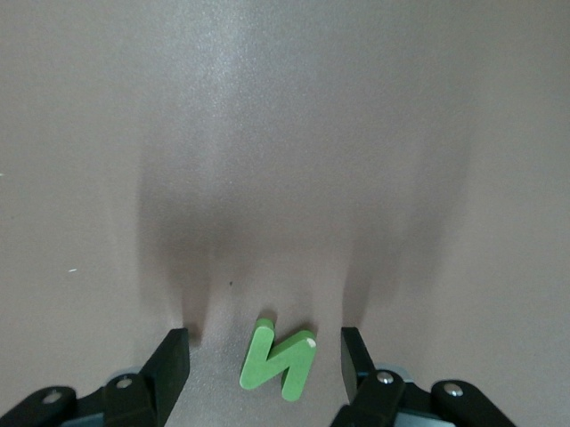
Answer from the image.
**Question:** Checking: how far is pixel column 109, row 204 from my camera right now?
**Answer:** About 0.153 m.

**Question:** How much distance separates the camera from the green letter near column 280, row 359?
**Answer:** That's 0.157 m.

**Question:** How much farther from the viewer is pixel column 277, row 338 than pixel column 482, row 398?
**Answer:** That's about 0.066 m.

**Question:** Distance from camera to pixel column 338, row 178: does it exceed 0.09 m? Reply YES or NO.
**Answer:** YES.

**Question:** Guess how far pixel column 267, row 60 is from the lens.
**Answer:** I'd say 0.149 m.

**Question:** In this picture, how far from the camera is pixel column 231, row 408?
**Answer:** I'd estimate 0.167 m.

